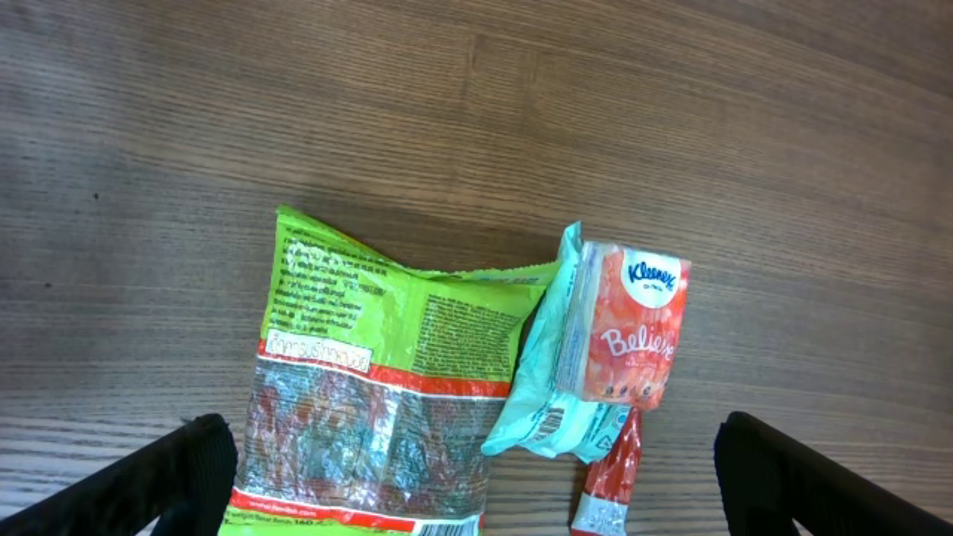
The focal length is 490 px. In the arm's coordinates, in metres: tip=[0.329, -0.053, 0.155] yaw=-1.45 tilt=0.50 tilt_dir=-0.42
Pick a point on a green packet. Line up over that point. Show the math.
Green packet: at (389, 341)
Where the gripper would land: (397, 329)
Gap right in the image ≈ -0.004 m
Gap up in the image ≈ -0.006 m
Image right, in the arm's axes = (cos(yaw), sin(yaw)) = (cos(-1.45), sin(-1.45)) = (0.121, -0.993)
Image up, in the arm's axes = (-sin(yaw), cos(yaw)) = (0.993, 0.121)
Move = gap right · image right + gap up · image up = -0.004 · (0.121, -0.993) + (-0.006) · (0.993, 0.121) = (-0.006, 0.003) m
New position = tip + move = (0.329, -0.053) + (-0.006, 0.003) = (0.323, -0.050) m
Distance to move = √((-0.006)² + 0.003²) = 0.007 m
Lined up already (within 0.02 m)? 0.007 < 0.02, so yes
